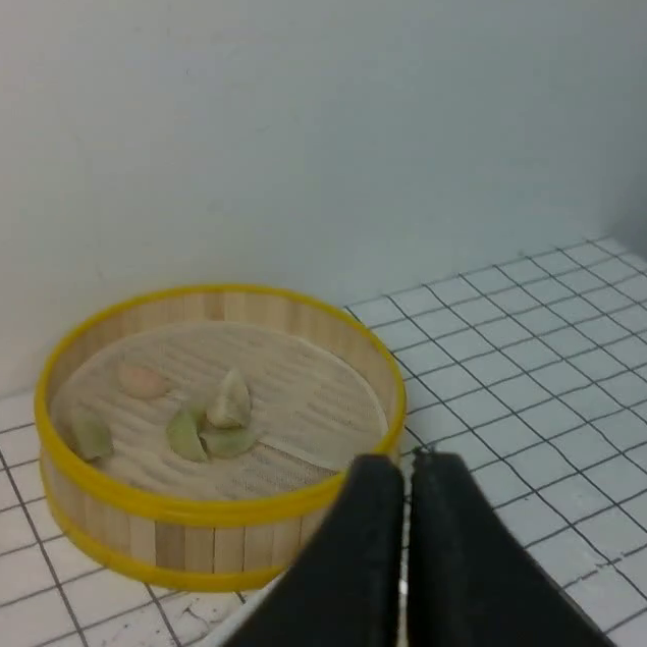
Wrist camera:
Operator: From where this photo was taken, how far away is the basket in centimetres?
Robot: ~55.0 cm
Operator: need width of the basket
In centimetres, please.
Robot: ~23.1 cm
